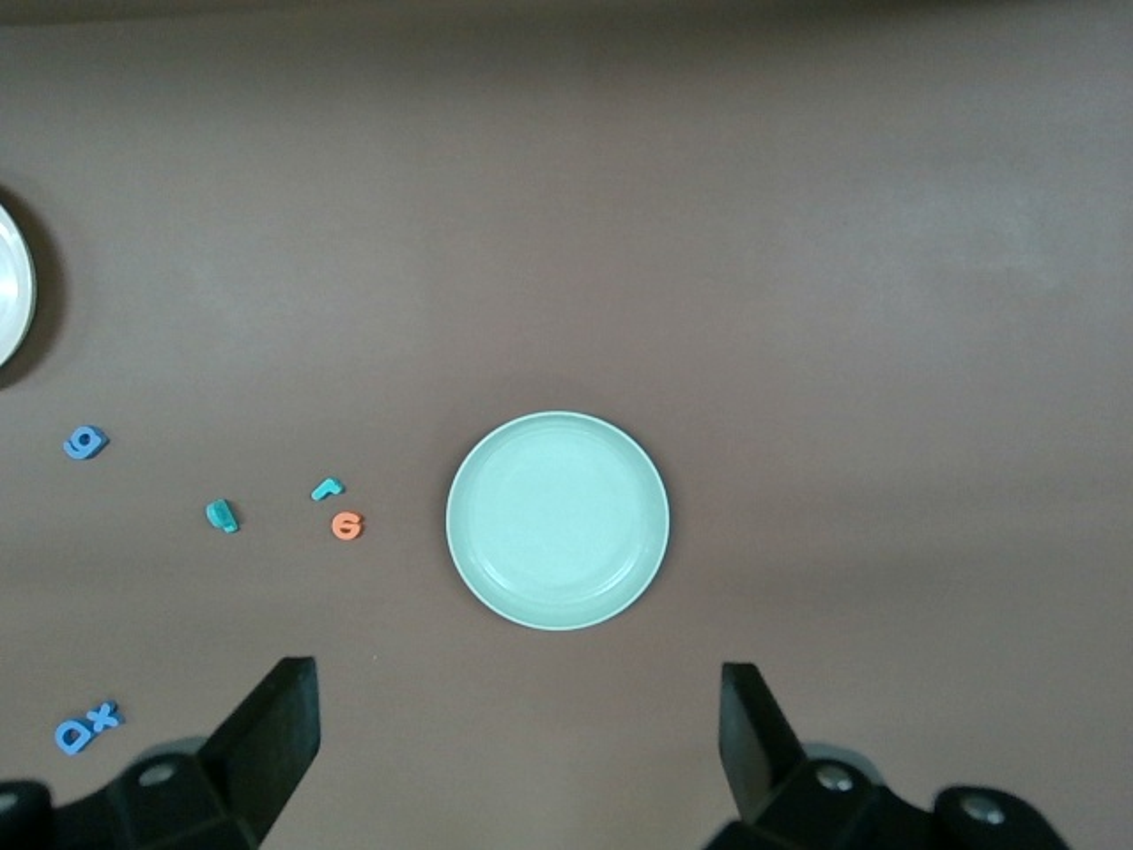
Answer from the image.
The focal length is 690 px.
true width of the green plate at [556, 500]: 198 millimeters
